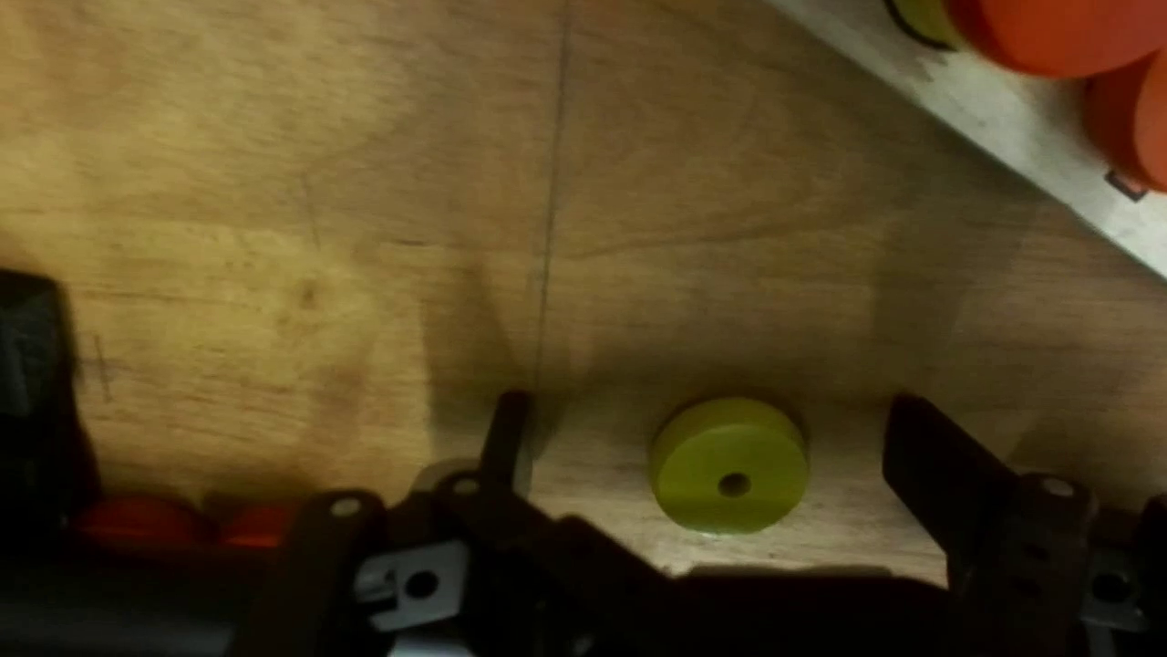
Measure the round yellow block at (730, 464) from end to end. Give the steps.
True size ≈ 3.6 cm
Opposite edges: (649, 468), (807, 462)
Size in pixels = √((807 - 649)² + (468 - 462)²) = 158 px
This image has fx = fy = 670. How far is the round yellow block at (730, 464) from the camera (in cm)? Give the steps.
Depth = focal length · true size / size in pixels = 670 · 3.6 / 158 = 15.3 cm
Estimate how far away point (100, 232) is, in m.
0.134
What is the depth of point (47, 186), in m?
0.130
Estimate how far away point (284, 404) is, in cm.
15.6
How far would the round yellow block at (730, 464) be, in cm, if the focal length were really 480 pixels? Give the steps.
Depth = focal length · true size / size in pixels = 480 · 3.6 / 158 = 10.9 cm
